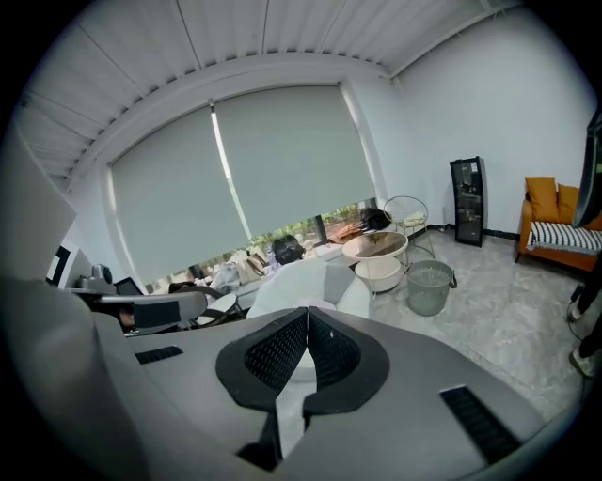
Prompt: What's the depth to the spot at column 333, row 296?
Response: It's about 103.2cm away.

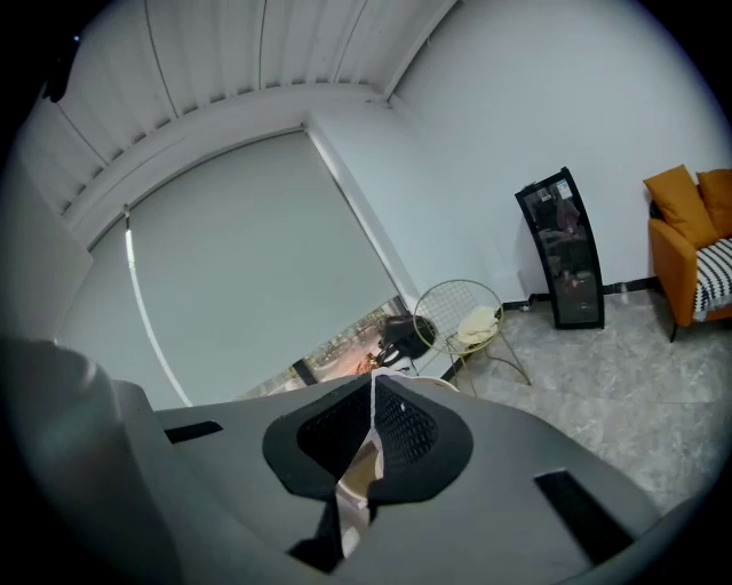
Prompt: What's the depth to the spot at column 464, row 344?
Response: It's about 88.8cm away.

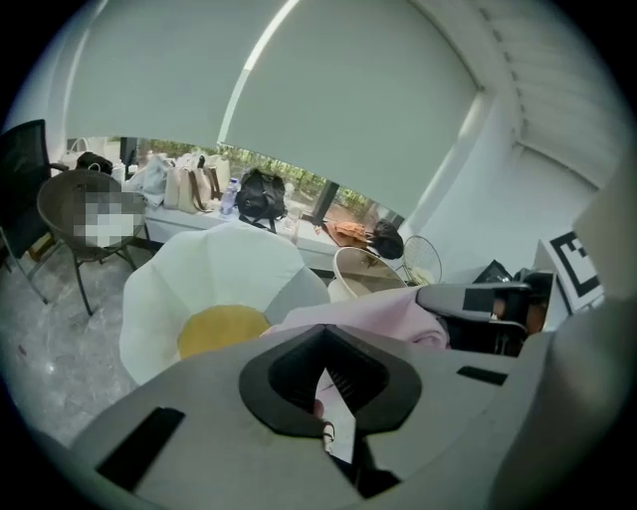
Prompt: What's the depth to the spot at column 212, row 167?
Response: It's about 74.9cm away.

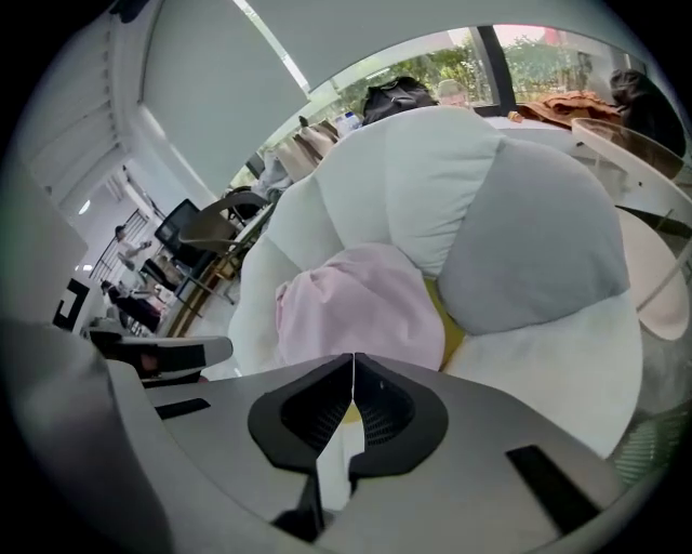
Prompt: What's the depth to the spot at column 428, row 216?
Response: It's about 27.6cm away.

